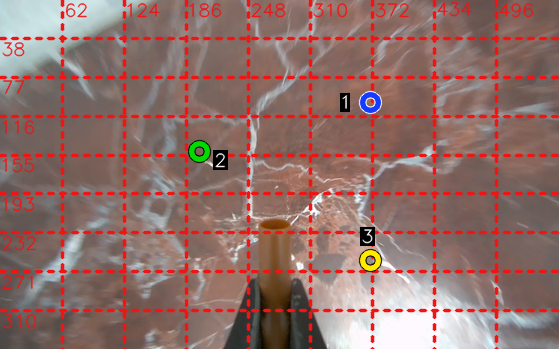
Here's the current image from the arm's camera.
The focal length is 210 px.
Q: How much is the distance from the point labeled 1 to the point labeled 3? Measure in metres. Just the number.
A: 0.116
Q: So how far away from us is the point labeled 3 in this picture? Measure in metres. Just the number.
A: 0.169
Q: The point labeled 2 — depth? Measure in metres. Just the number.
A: 0.189
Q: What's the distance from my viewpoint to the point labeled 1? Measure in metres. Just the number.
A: 0.169
